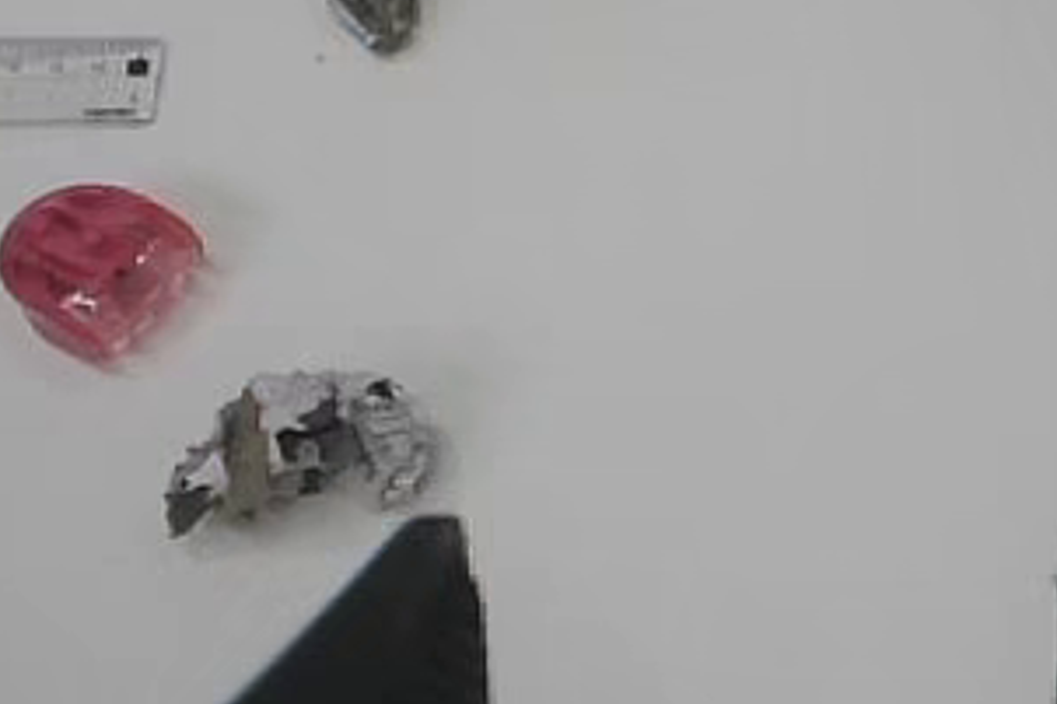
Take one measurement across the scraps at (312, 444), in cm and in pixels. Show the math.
True size: about 5.2 cm
Edge pixels: (177, 462), (430, 429)
Size in the image = sqrt((430 - 177)^2 + (462 - 429)^2) = 255 px
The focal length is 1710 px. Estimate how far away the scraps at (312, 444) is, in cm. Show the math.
Depth = focal length * true size / size in the image = 1710 * 5.2 / 255 = 34.9 cm
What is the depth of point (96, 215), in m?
0.40
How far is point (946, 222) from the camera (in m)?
0.41
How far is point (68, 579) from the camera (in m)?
0.36
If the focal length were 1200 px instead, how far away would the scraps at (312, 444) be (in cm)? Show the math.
Depth = focal length * true size / size in the image = 1200 * 5.2 / 255 = 24.5 cm
